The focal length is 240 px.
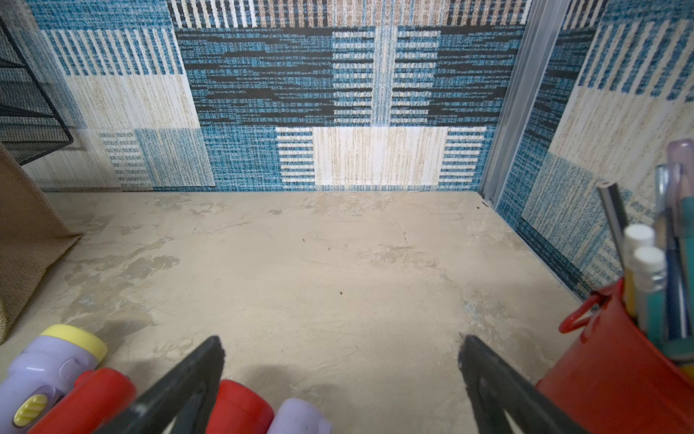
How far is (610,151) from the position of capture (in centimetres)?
28.5

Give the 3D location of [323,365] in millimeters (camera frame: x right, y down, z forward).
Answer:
(-17, 121, 211)

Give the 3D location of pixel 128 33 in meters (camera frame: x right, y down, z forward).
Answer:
(-0.344, -0.272, 0.390)

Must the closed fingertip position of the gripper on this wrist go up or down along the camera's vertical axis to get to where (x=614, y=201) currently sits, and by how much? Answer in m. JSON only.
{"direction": "up", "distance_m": 0.057}

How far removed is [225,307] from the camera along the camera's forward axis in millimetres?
258

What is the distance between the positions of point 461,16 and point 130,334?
1.852ft

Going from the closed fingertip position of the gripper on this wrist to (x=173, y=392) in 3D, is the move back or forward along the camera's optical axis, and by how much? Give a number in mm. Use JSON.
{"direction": "back", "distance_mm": 27}

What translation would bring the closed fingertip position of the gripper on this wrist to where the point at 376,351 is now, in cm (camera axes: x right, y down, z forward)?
(3.0, 6.4, 12.5)

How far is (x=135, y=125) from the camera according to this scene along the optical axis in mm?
458

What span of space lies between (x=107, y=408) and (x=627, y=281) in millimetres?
316

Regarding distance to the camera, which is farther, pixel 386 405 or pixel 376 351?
pixel 376 351

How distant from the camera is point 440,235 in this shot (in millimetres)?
358

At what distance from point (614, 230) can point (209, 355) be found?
195mm

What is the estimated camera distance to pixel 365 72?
0.410m

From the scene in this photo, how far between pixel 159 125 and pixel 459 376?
58.4 centimetres

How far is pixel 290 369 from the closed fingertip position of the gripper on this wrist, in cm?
14.2

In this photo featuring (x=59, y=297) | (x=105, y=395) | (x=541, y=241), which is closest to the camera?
(x=105, y=395)

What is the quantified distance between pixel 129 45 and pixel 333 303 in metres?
0.505

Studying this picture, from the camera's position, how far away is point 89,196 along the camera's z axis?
18.08 inches

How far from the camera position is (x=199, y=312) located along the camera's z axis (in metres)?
0.253

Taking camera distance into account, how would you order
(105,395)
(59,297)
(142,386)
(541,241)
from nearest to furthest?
(105,395), (142,386), (59,297), (541,241)

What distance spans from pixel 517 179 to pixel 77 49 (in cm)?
77.3

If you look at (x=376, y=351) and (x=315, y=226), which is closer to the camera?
(x=376, y=351)

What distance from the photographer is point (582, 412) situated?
0.138 metres

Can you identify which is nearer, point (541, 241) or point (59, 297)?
point (59, 297)

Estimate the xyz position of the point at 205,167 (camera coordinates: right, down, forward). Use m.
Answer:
(-0.280, -0.090, 0.495)

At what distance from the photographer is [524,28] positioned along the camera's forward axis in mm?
376
